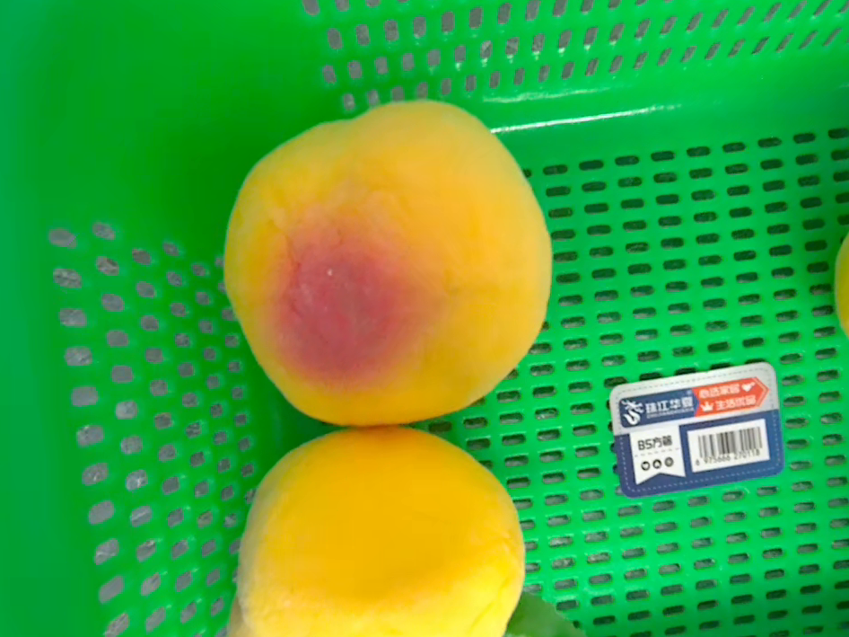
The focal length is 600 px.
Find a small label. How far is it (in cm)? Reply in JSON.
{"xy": [695, 426], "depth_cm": 19.6}
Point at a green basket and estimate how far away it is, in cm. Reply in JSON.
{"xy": [713, 29], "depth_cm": 16.6}
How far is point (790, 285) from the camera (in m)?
0.196
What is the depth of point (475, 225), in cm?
12.1
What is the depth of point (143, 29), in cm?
11.7
